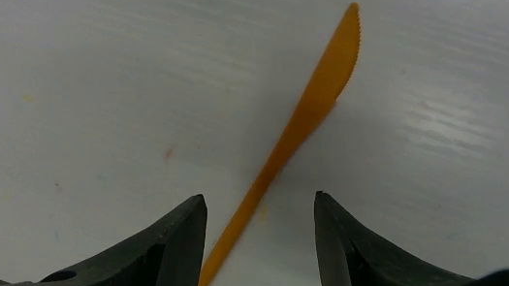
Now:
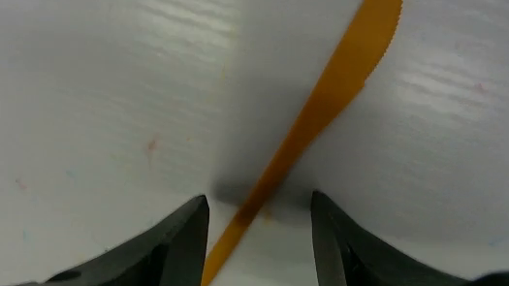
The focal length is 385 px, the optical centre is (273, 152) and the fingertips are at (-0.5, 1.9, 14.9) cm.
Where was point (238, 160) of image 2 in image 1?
[240, 164]
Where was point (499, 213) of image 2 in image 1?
[454, 210]
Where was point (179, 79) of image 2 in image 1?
[194, 96]
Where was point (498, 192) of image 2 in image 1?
[451, 191]
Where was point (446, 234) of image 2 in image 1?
[413, 229]
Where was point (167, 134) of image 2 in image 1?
[181, 143]
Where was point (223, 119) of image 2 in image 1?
[228, 130]
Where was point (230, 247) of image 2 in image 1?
[230, 244]
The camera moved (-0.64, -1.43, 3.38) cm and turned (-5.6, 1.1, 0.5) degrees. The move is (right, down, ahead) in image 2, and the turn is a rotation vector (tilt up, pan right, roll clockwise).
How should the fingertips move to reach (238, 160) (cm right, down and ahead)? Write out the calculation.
Same point in image 1: (240, 164)
Lens distortion: small
With the camera's turn undone = (240, 164) rotated by (5.6, -1.1, -0.5) degrees = (232, 127)
Parallax in y = 127 − 160 = -33 px
Pixels from centre = 127 − 152 = -25 px
Depth = (focal length × move down − pixels from centre × move ahead) ÷ parallax = (385 × (-1.43) − (-25) × 3.38) ÷ (-33) = (-550.55 − (-84.5)) ÷ (-33) = -466.05 ÷ (-33) = 14.1 cm
Right of the camera = (x − centre x) × depth ÷ focal length = (238 − 273) × 14.1 ÷ 385 = -1.3 cm
Down from the camera = (y − centre y) × depth ÷ focal length = (160 − 152) × 14.1 ÷ 385 = 0.3 cm
From the fingertips = (right, down, depth) − fingertips = (-1.3, 0.3, 14.1) − (-0.5, 1.9, 14.9) = (-0.8, -1.6, -0.8) cm
Would the fingertips close on that exact spot? maybe
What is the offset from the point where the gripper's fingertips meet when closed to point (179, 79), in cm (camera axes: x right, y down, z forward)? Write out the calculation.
Same point in image 1: (194, 96)
Lens distortion: small, but the shift is too small to rely on once the turn is undone
Depth ≈ 13.1 cm
Right of the camera = (x − centre x) × depth ÷ focal length = (179 − 273) × 13.1 ÷ 385 = -3.2 cm
Down from the camera = (y − centre y) × depth ÷ focal length = (79 − 152) × 13.1 ÷ 385 = -2.5 cm
From the fingertips = (right, down, depth) − fingertips = (-3.2, -2.5, 13.1) − (-0.5, 1.9, 14.9) = (-2.7, -4.4, -1.8) cm
Would the fingertips close on that exact spot? no
